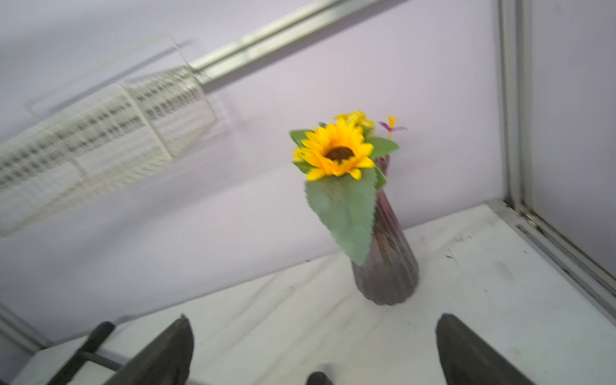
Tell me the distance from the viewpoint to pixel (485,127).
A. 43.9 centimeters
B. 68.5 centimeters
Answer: A
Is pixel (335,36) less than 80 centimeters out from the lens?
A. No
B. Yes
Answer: B
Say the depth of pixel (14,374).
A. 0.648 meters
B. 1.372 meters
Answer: A
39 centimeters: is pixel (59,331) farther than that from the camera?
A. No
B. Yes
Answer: B
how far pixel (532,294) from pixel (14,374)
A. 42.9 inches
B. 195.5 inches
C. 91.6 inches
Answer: A
